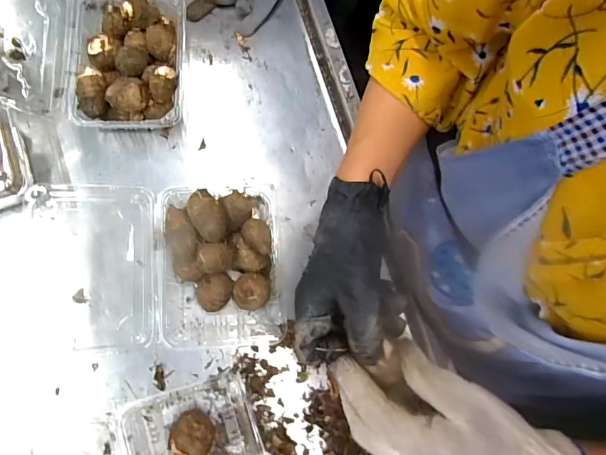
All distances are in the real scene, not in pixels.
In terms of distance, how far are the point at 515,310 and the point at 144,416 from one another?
37.5 centimetres

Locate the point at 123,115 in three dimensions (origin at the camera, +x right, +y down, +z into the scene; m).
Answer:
(-0.211, -0.130, 0.466)

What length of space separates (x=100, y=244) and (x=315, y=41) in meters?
0.386

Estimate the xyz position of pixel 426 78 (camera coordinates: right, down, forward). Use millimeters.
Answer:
(95, -122, 364)

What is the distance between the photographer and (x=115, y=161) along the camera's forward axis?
506 mm

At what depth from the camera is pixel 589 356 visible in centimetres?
28.9

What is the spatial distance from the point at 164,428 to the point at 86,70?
0.409m

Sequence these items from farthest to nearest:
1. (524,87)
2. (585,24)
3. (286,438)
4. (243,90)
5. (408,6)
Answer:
1. (243,90)
2. (286,438)
3. (408,6)
4. (524,87)
5. (585,24)

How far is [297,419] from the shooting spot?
19.50 inches

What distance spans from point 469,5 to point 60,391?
0.520m

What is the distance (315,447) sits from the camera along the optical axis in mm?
494

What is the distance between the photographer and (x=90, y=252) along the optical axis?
478mm

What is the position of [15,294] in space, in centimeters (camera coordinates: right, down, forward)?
(-33.6, 7.9, 45.8)

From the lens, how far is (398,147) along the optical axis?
36.4 centimetres

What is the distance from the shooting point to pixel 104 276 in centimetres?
47.9

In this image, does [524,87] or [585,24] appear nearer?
[585,24]

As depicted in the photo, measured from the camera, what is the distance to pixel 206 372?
0.484 metres

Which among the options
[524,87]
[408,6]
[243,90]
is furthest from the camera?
[243,90]

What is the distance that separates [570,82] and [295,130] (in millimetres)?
341

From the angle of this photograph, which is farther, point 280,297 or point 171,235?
point 280,297

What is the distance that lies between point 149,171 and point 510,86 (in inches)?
15.25

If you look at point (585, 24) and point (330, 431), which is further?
point (330, 431)

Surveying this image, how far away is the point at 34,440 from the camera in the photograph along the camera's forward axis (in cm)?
43.6
